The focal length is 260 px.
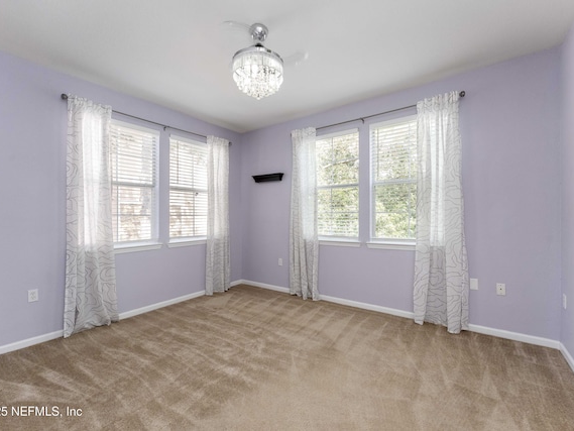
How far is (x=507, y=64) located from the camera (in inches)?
98.3

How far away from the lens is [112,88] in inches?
121

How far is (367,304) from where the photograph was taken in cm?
338

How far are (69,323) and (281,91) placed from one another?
3.33 m

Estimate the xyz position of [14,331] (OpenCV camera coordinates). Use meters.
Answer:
(-2.45, 1.04, 2.45)

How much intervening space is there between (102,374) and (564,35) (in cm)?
456

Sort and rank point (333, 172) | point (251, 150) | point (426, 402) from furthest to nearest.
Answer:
point (251, 150) → point (333, 172) → point (426, 402)

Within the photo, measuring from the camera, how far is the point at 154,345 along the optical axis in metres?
2.50

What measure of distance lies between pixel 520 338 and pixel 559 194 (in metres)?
1.37

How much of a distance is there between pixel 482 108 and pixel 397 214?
1368mm

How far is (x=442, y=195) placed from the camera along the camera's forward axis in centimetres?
278

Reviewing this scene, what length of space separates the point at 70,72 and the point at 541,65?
14.8ft

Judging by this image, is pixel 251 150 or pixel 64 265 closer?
pixel 64 265

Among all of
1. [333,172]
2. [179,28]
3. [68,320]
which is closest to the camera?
[179,28]

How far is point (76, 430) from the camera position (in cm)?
150

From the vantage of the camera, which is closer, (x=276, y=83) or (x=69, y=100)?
(x=276, y=83)

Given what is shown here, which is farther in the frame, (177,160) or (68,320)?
(177,160)

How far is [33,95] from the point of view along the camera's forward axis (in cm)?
257

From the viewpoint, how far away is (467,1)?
180 centimetres

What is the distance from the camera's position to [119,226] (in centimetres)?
324

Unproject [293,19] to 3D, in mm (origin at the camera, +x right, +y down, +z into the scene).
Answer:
(49, -1473, 1990)

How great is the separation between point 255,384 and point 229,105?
3.20 metres

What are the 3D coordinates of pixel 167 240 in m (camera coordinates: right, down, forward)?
(-1.62, 0.34, 3.67)
